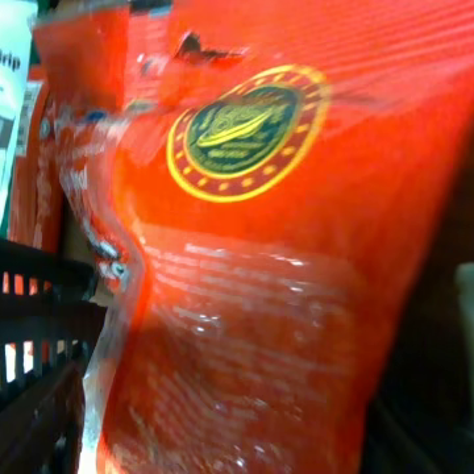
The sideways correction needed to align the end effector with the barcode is 2.8 in left.
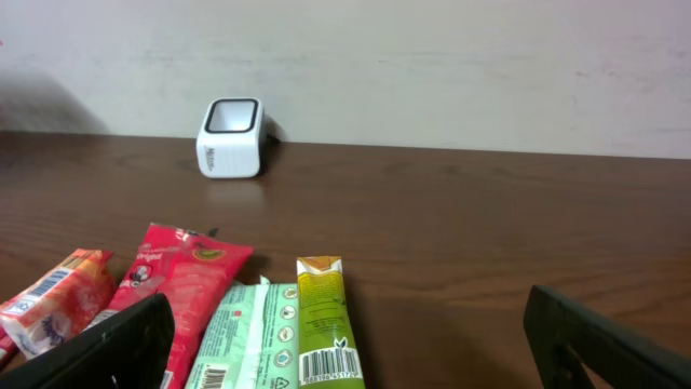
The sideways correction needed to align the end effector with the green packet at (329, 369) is 0.3 in left.
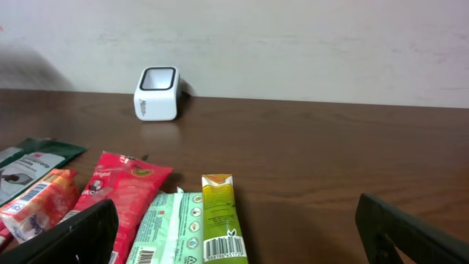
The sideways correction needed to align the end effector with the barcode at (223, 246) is 0.3 in left.
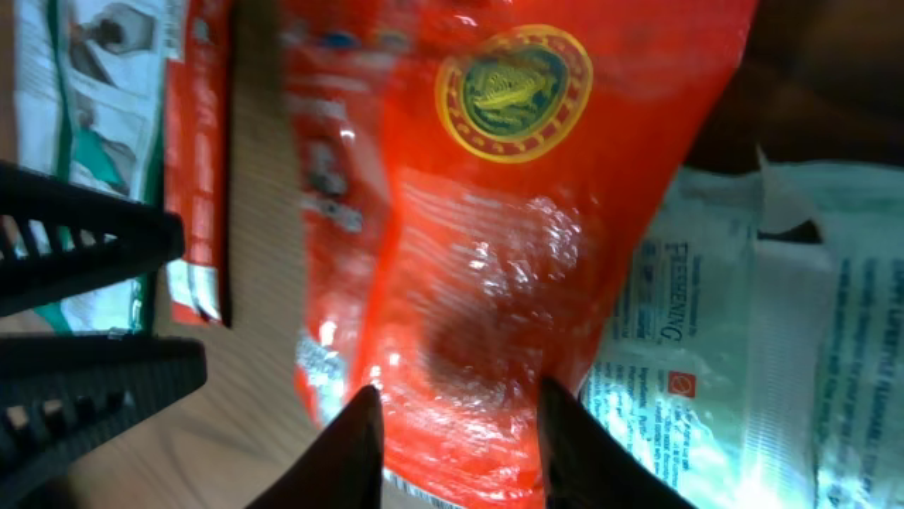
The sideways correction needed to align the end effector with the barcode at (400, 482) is 0.5 in left.
